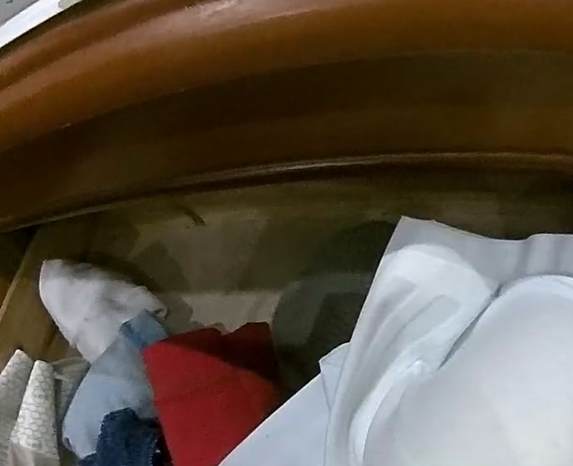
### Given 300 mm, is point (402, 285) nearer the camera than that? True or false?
True.

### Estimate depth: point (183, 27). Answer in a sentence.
The distance from the camera to point (183, 27) comes out to 98 mm.

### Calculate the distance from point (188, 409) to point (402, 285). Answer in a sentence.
Going straight from point (188, 409) to point (402, 285) covers 131 mm.

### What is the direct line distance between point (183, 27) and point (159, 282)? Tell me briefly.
Straight-line distance, point (183, 27) to point (159, 282): 285 mm.

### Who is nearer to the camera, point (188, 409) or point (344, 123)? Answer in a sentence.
Of point (188, 409) and point (344, 123), the shallower in depth is point (344, 123).

